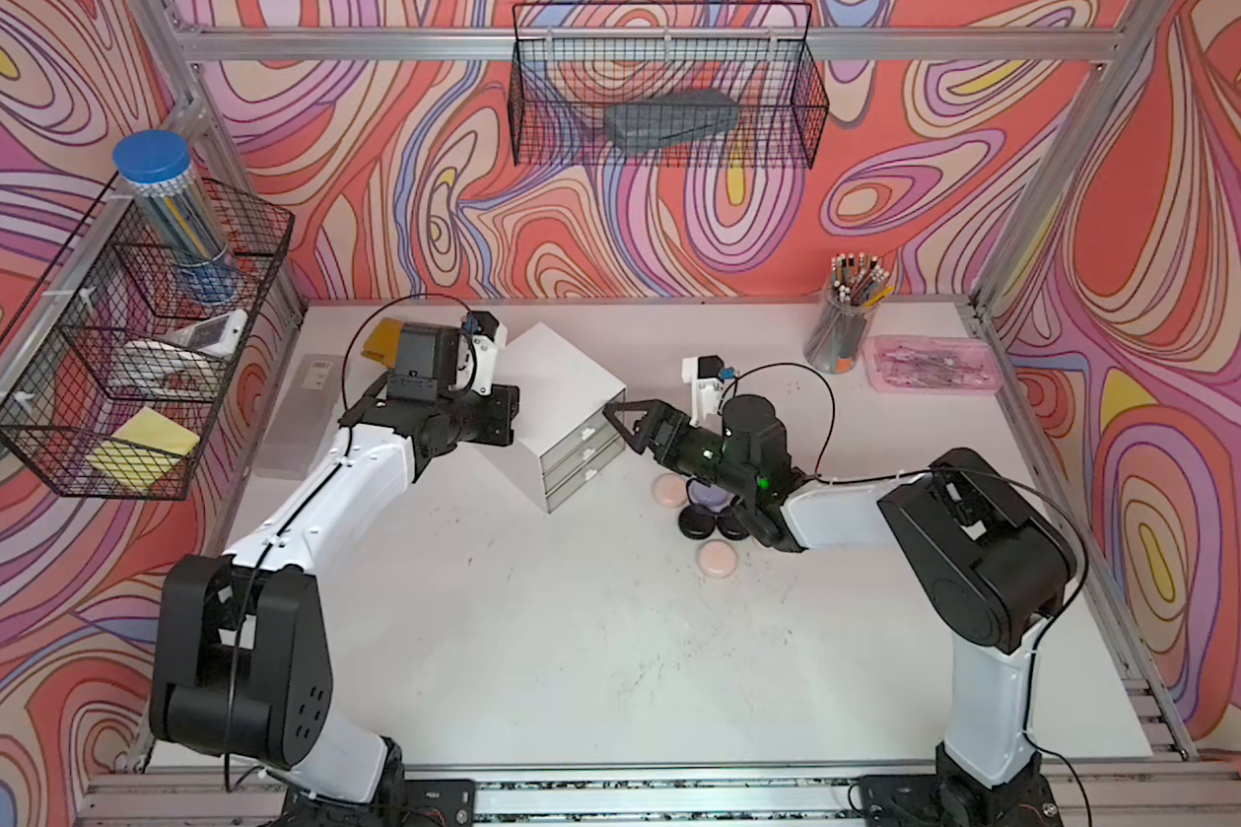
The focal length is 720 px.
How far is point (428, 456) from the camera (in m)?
0.650
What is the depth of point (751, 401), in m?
0.782
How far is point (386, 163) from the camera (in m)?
1.063
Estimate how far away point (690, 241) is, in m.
1.185
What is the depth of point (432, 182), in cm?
109.5
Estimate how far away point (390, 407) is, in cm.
64.6
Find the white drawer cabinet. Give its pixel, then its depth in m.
(560, 437), 0.886 m
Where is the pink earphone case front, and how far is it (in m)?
(713, 553), 0.928 m
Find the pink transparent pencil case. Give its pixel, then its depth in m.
(900, 362), 1.133 m
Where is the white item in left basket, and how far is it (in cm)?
(226, 332), 74.1 cm
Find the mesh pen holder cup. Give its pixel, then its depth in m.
(841, 332), 1.087 m
